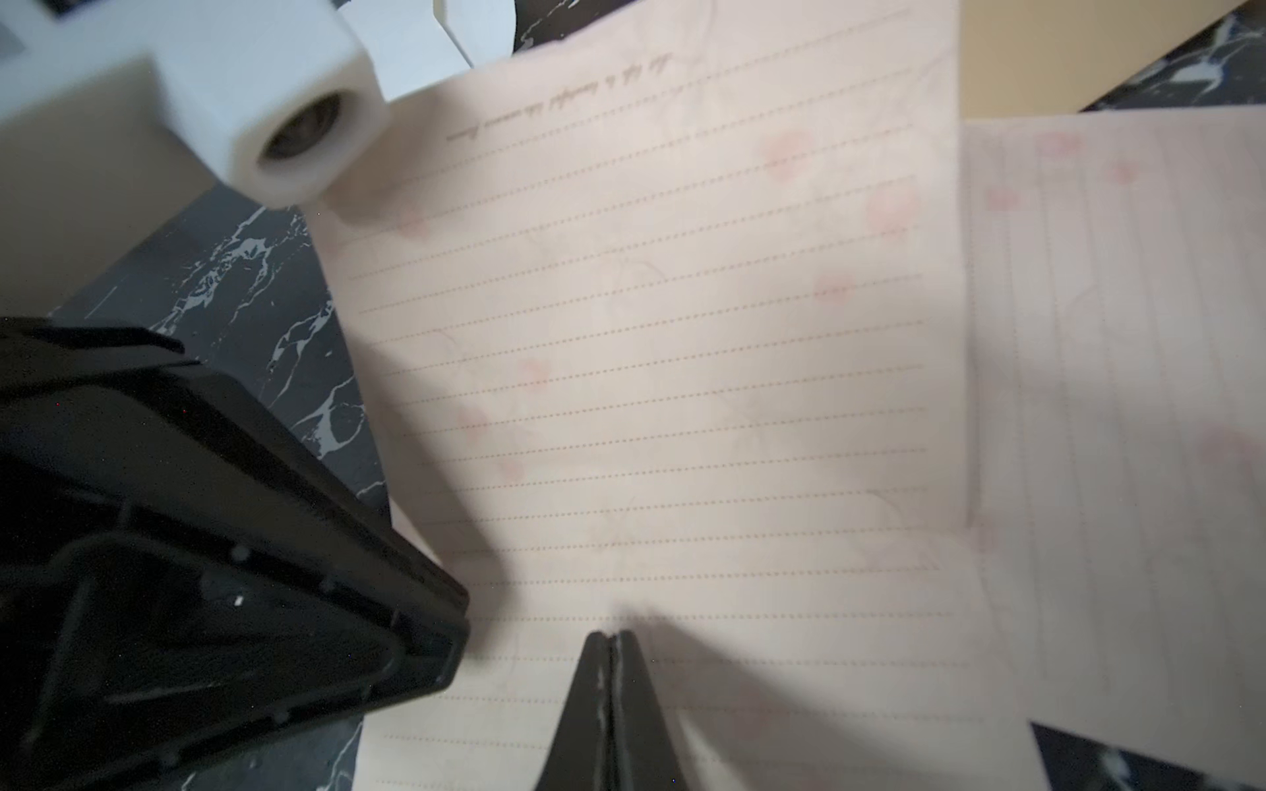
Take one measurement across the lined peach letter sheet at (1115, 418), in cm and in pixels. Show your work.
Actual span ≈ 13.7 cm
Edge pixels: (1115, 113), (1115, 743)
Apparent span = 743 - 113 = 630 px
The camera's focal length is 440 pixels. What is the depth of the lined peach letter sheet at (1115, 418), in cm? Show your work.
Distance = focal length · actual span / apparent span = 440 · 13.7 / 630 = 9.6 cm
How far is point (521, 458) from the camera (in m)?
0.11
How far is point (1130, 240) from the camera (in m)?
0.10
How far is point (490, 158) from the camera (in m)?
0.10
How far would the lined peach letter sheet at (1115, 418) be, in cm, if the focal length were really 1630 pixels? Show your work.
Distance = focal length · actual span / apparent span = 1630 · 13.7 / 630 = 35.4 cm
